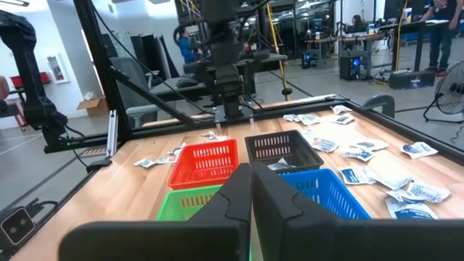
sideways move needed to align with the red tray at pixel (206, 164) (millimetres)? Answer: 63 millimetres to the left.
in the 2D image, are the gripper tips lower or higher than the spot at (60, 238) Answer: Higher.
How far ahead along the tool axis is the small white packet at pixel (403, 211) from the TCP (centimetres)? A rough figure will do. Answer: 16 centimetres.
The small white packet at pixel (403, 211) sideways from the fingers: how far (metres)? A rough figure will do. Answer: 0.22 metres to the right.
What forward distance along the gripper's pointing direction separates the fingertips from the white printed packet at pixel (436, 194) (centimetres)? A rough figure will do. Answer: 18 centimetres.
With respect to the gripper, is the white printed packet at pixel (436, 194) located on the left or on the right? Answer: Right.
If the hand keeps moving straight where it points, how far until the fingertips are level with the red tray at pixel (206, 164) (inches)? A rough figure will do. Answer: 14 inches.
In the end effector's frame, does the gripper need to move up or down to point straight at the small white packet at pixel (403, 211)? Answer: Down.
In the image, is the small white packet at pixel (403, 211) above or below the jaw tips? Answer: Below.
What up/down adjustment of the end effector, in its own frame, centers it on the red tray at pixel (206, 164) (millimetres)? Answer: 186 millimetres down.
